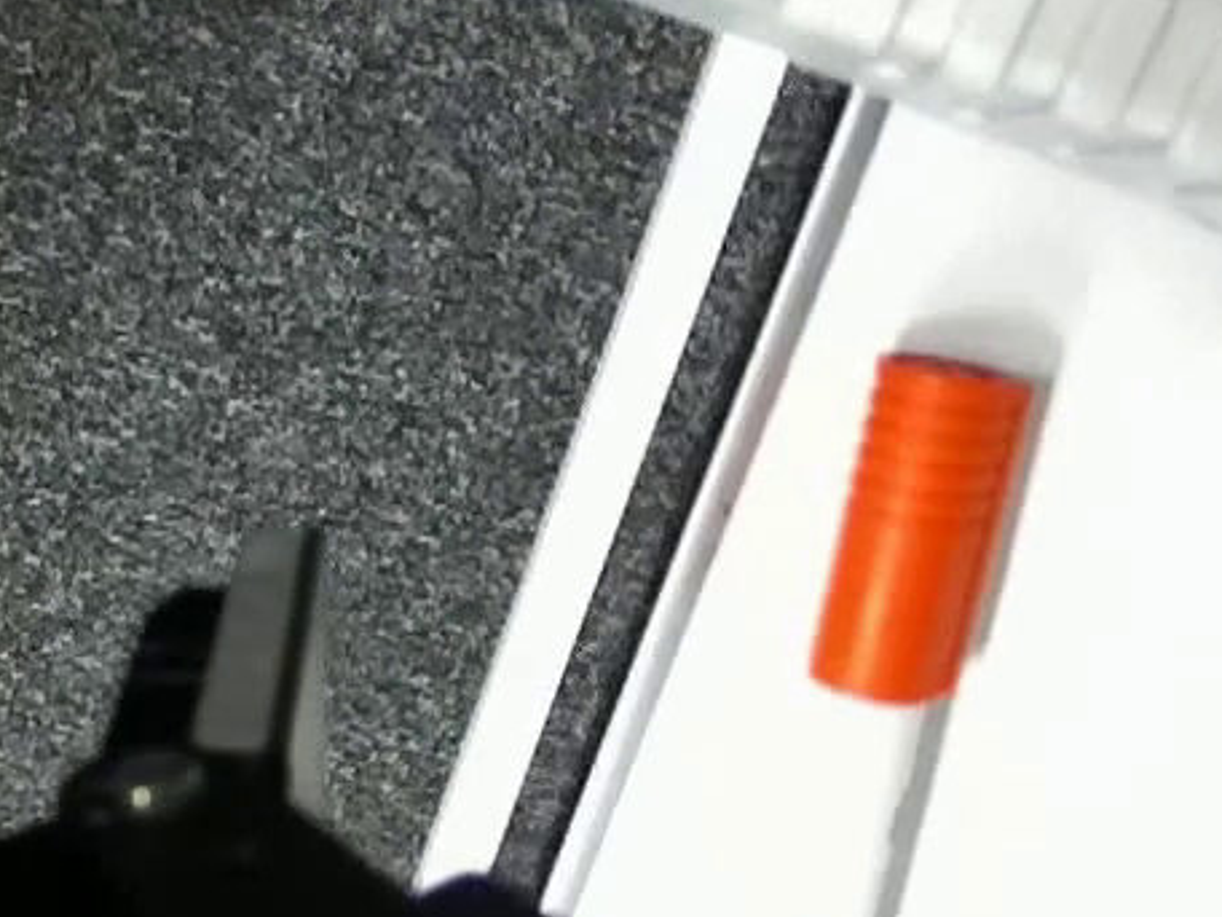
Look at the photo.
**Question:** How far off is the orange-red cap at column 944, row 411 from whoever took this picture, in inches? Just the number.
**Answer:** 9

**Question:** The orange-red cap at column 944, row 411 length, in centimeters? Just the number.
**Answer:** 4

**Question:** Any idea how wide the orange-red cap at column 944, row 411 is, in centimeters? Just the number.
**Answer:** 2

